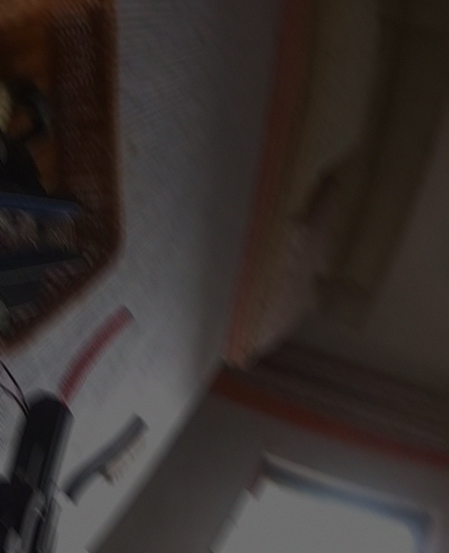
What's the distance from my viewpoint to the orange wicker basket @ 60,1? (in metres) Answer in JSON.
{"answer_m": 0.22}

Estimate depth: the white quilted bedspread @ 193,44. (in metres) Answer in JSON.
{"answer_m": 0.52}

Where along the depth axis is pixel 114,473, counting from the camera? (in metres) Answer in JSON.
{"answer_m": 0.85}

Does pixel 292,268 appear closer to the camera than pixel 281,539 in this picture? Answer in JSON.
{"answer": true}

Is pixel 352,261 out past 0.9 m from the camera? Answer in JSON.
{"answer": true}

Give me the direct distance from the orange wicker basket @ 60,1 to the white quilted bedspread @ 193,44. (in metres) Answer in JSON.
{"answer_m": 0.34}

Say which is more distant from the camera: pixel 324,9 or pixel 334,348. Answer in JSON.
{"answer": "pixel 334,348"}

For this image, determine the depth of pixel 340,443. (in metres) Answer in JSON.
{"answer_m": 2.16}

